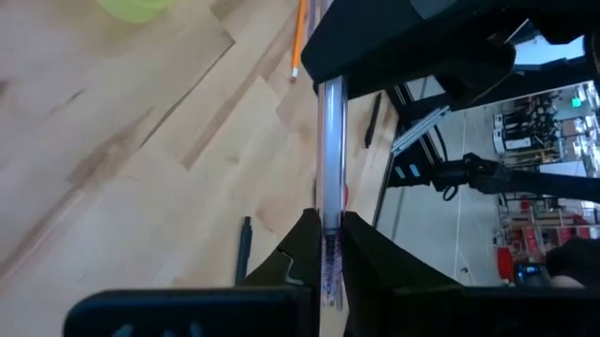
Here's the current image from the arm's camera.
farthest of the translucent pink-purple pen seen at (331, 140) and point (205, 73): point (205, 73)
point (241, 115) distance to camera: 33 centimetres
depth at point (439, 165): 79 centimetres
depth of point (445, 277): 6 centimetres
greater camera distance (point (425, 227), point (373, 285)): point (425, 227)
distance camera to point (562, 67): 49 centimetres
